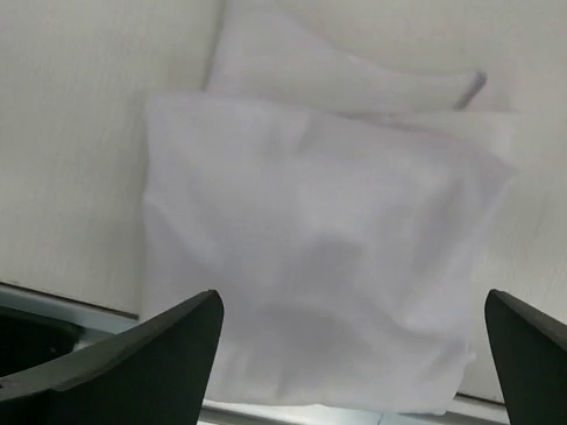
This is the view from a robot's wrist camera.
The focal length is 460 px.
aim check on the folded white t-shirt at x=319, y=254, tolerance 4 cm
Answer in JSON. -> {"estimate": false}
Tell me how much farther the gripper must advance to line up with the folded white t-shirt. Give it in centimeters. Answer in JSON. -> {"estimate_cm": 9.2}
